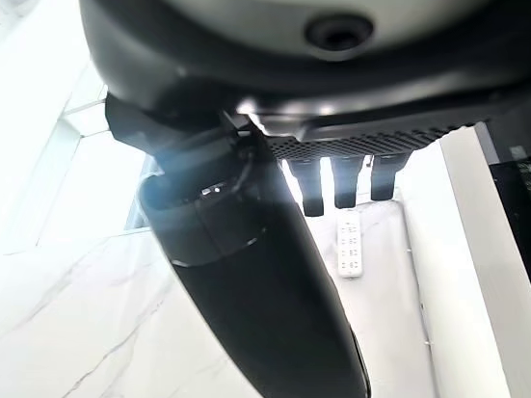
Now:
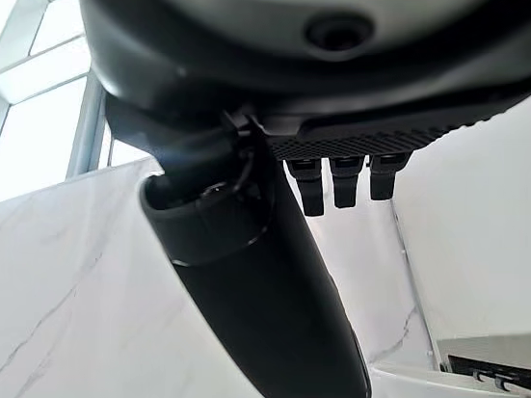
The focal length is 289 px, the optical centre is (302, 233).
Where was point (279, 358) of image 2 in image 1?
on the gripper
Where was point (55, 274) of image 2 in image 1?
[121, 313]
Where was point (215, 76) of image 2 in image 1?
on the gripper
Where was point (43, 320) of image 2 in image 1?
[108, 354]
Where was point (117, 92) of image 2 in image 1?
on the gripper
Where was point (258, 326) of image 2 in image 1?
on the gripper
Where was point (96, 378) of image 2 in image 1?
out of view
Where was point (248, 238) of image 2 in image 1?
on the gripper
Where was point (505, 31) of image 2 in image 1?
on the gripper
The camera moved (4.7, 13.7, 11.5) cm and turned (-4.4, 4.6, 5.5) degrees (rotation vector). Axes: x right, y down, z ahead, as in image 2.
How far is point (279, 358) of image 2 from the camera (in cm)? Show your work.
Match in image 1: it moves with the camera, so can't triangulate
Estimated depth ≈ 7.0 cm
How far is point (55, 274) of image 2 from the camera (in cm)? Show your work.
Match in image 1: (121, 313)
Lens distortion: small
With the camera's turn undone = (121, 313) rotated by (4.4, -4.6, -5.5) degrees = (99, 312)
Parallax in x = 99 - 55 = 44 px
Pixels from centre = 99 - 302 = -203 px
Depth = (focal length · move right - pixels from centre · move ahead) / parallax = (289 · 4.7 - (-203) · 11.5) / 44 = (1358.3 - (-2334.5)) / 44 = 3692.8 / 44 = 83.9 cm
